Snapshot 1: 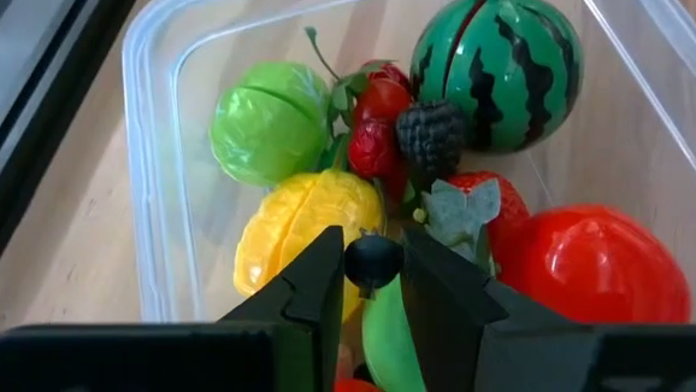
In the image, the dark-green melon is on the right.
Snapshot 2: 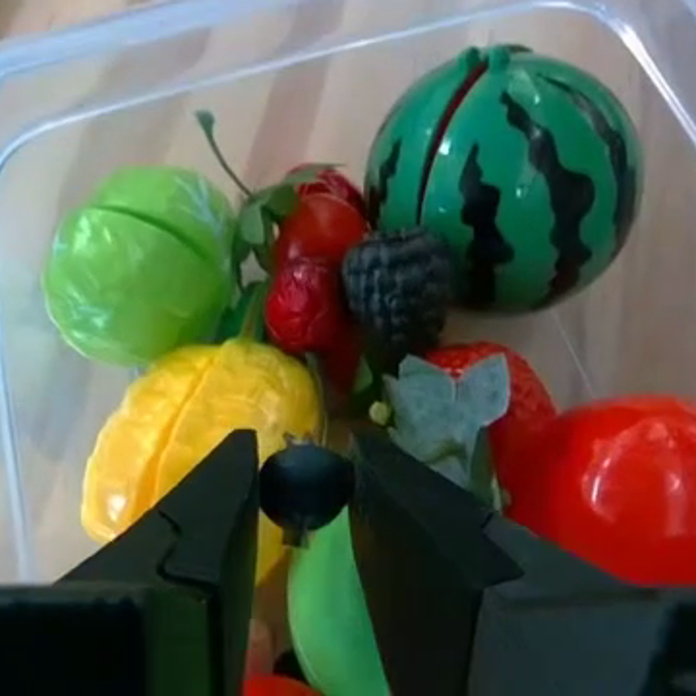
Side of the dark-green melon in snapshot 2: right.
